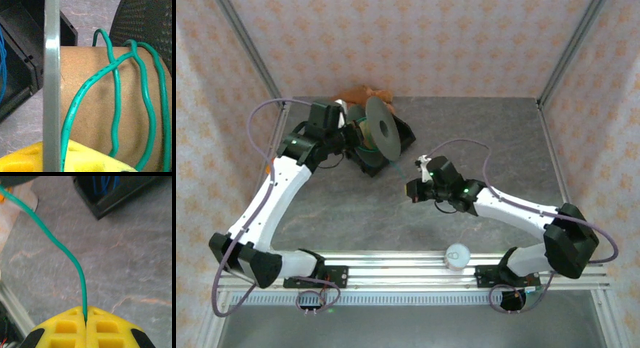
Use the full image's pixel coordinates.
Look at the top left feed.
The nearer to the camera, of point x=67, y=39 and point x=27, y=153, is point x=27, y=153.
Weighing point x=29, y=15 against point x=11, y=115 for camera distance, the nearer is point x=11, y=115.
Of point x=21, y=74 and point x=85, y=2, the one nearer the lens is point x=21, y=74.
